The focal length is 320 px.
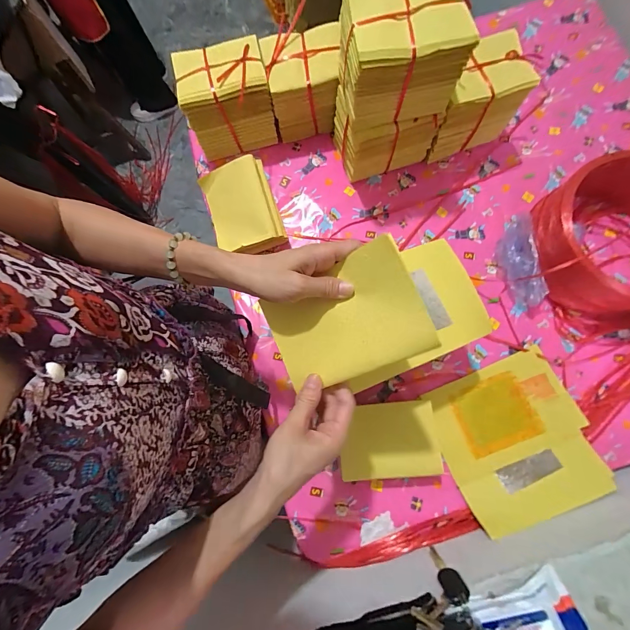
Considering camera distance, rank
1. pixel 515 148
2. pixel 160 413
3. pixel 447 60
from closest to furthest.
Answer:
1. pixel 160 413
2. pixel 447 60
3. pixel 515 148

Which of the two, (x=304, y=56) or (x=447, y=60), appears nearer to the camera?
(x=447, y=60)

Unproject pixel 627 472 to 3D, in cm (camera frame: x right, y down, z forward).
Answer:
(57.7, 29.0, 59.0)

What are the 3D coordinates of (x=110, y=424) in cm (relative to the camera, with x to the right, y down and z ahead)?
(-13.6, 7.3, 21.3)

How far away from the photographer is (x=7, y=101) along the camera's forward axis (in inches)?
30.74

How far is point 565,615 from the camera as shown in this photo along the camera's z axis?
389 millimetres

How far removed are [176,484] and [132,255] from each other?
0.24 m

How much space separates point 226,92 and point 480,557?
86.1 centimetres

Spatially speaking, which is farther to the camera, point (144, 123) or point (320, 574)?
point (144, 123)

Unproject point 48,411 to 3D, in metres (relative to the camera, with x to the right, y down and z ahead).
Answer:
(-0.155, 0.056, 0.186)

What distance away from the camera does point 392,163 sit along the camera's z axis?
661 millimetres

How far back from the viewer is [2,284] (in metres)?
0.18

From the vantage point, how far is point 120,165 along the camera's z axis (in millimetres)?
1490

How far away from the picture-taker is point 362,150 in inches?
22.63

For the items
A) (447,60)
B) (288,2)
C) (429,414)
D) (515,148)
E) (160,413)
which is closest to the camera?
(160,413)

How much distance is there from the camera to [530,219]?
0.62 metres

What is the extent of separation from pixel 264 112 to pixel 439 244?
42.2cm

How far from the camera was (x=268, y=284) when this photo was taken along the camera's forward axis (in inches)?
11.76

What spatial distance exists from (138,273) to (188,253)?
0.249 feet

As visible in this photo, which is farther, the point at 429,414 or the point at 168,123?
the point at 168,123

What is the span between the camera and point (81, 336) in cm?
21.1

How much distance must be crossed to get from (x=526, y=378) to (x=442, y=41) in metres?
0.56
